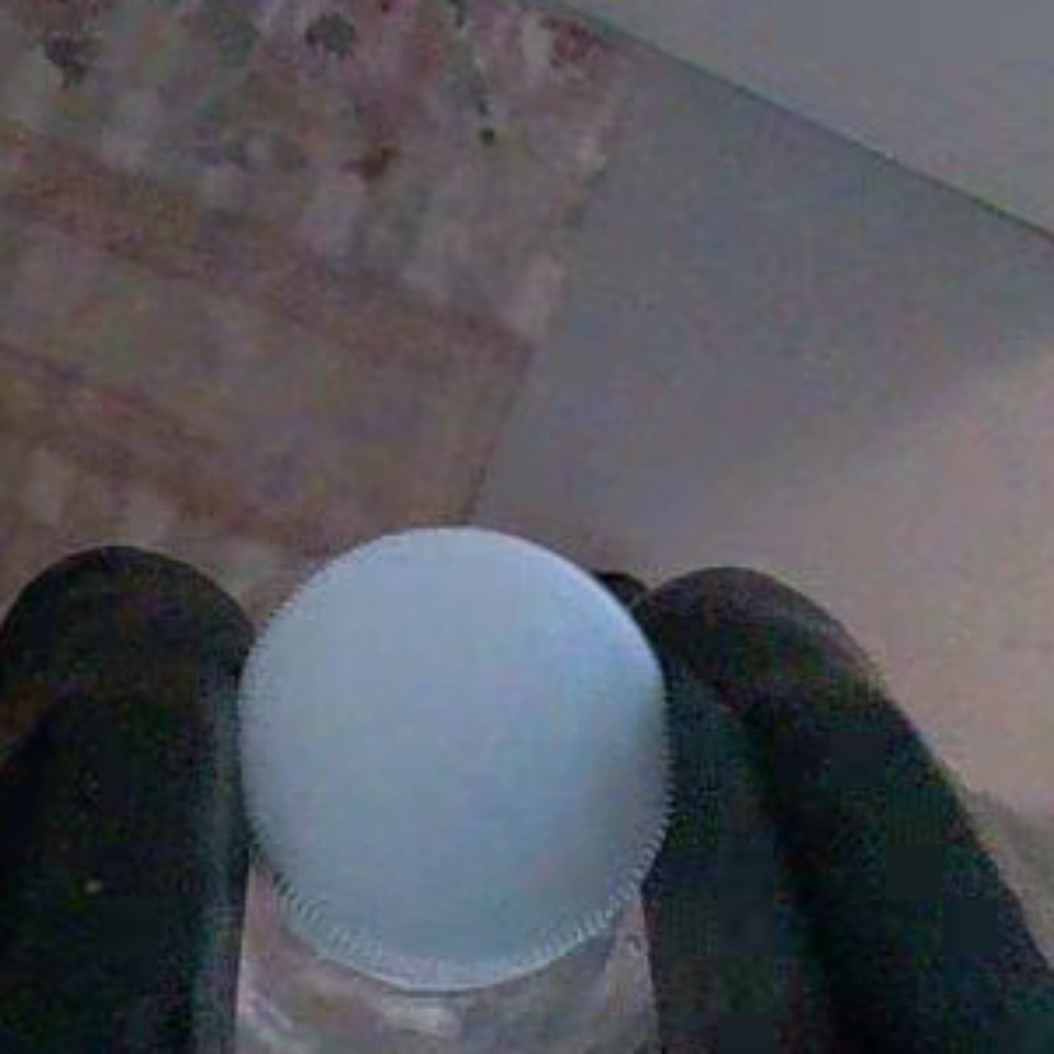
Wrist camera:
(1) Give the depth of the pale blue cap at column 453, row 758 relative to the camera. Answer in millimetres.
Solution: 87 millimetres.
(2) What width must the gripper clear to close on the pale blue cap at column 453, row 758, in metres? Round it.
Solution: 0.03 metres.
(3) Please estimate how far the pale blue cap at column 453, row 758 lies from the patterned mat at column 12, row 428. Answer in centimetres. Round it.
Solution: 64 centimetres.
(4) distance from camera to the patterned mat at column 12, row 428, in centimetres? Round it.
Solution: 70 centimetres.
